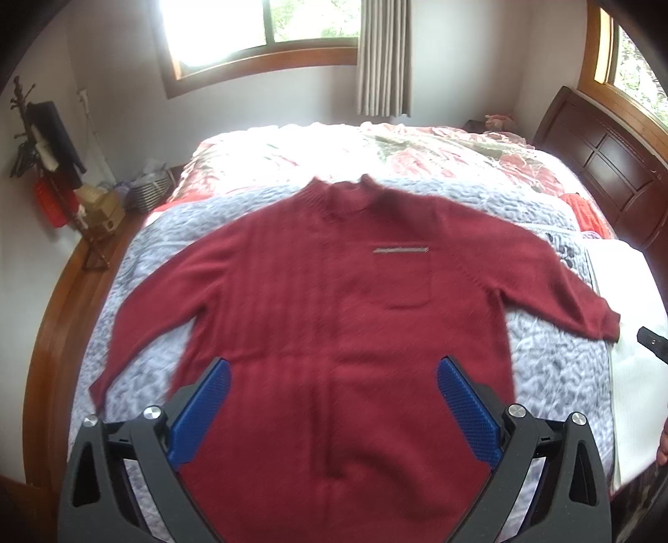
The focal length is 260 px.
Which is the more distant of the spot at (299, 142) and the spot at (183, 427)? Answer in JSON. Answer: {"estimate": "spot at (299, 142)"}
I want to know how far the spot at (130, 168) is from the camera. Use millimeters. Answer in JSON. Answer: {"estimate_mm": 1632}
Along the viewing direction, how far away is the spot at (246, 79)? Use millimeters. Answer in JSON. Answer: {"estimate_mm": 1276}
